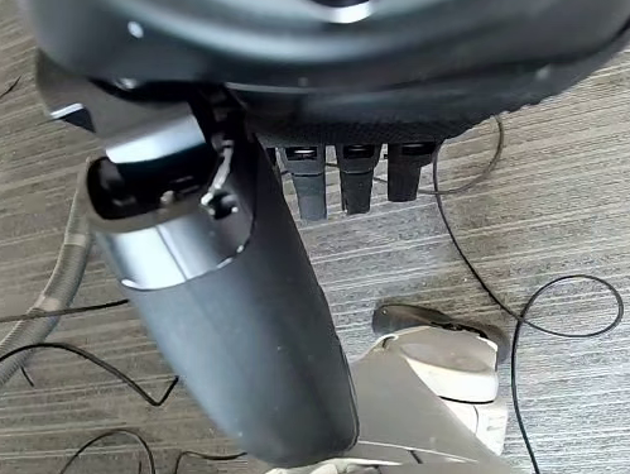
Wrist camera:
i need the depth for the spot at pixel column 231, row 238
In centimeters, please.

7.0cm or so.

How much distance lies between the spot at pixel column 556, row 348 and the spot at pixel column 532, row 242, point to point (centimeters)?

The distance is about 16.0cm.

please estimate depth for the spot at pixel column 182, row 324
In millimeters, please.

It's 74mm away.

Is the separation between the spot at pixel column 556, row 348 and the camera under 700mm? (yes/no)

yes

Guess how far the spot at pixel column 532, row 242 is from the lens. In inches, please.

I'd say 22.9in.

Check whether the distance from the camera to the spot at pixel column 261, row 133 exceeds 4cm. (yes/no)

yes

